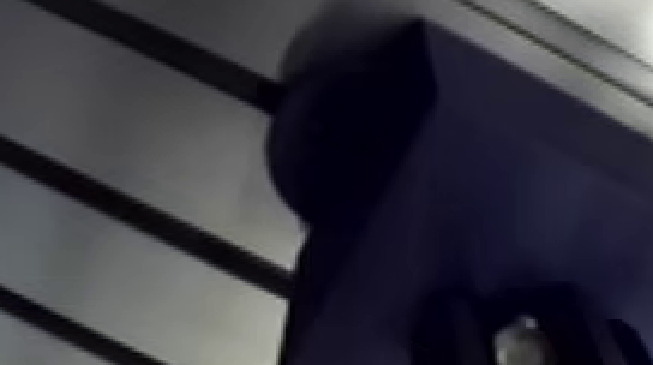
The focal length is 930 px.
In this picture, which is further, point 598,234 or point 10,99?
point 10,99

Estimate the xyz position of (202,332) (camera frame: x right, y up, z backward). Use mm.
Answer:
(-38, -45, -276)

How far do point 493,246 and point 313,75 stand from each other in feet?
0.26

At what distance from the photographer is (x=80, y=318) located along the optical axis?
279mm

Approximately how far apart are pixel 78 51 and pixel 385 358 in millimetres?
123

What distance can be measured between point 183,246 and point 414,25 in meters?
0.09

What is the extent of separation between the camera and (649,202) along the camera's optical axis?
172 mm

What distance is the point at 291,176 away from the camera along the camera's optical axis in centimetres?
23.8

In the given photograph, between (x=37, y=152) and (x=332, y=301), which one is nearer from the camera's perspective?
(x=332, y=301)

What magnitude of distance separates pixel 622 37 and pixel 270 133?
0.09m

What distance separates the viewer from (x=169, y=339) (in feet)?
0.92

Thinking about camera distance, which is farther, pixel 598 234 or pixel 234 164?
pixel 234 164

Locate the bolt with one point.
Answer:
[517,356]

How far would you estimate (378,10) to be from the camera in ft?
0.76

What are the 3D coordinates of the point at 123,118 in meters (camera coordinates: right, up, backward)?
(-0.056, 0.018, -0.250)

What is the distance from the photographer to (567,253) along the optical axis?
175mm

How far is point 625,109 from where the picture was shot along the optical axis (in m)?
0.23

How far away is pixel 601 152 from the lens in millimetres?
186
